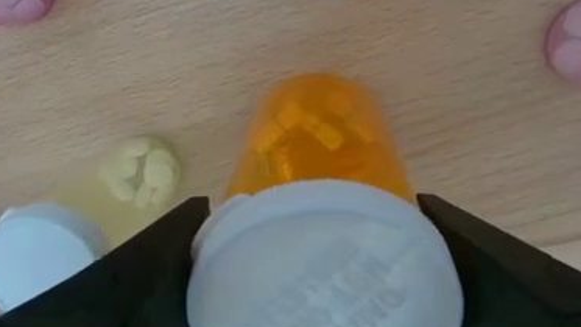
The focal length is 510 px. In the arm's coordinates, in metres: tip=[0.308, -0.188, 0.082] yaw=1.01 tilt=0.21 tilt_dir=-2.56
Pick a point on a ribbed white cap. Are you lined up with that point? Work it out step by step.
Ribbed white cap: at (323, 277)
Spot straight below the gripper: (313, 219)
Gap right in the image ≈ 0.005 m
Gap up in the image ≈ 0.005 m (measured in the arm's xy plane; from this camera angle, the point appears below the landing spot)
Image right, in the arm's axes = (cos(yaw), sin(yaw)) = (cos(1.01), sin(1.01)) = (0.532, 0.847)
Image up, in the arm's axes = (-sin(yaw), cos(yaw)) = (-0.847, 0.532)
Move = gap right × image right + gap up × image up = 0.005 × (0.532, 0.847) + 0.005 × (-0.847, 0.532) = (-0.002, 0.007) m
Goal = tip + move = (0.308, -0.188) + (-0.002, 0.007) = (0.306, -0.181) m
Distance to move = √((-0.002)² + 0.007²) = 0.007 m
Lined up (within 0.02 m)? 0.007 < 0.02, so yes
